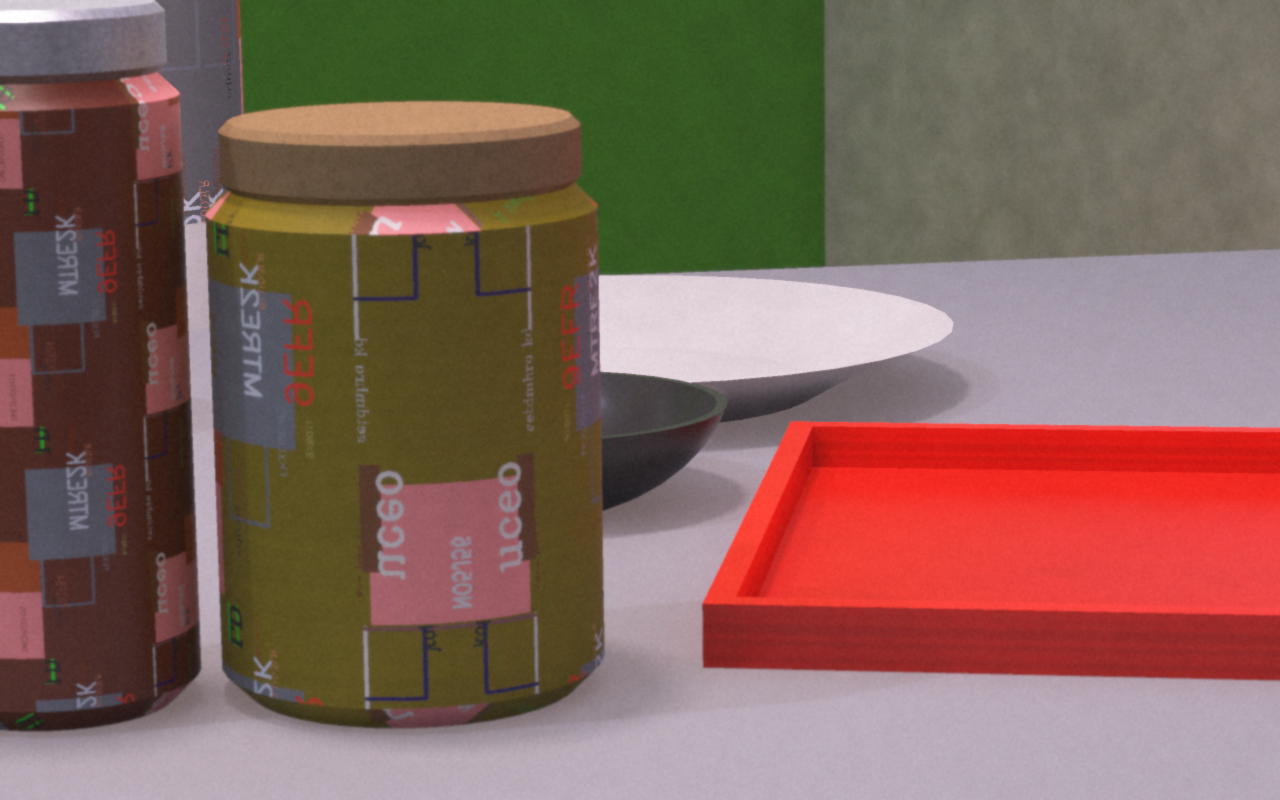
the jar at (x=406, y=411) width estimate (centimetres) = 8.4
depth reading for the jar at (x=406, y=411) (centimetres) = 69.6
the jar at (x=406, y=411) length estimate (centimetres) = 14.0
